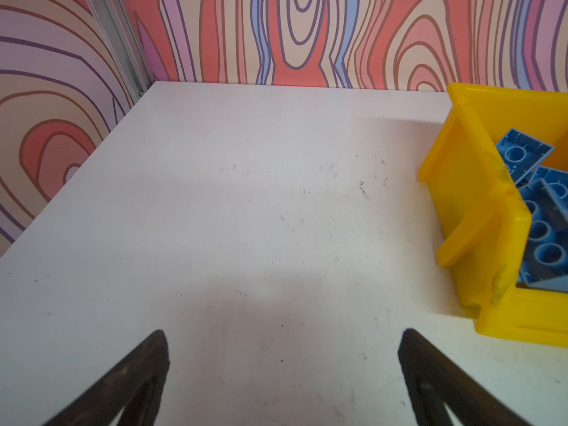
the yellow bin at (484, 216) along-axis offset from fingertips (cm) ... 6
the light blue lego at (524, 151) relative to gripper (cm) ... 20 right, then 4 up, then 13 forward
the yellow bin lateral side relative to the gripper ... right
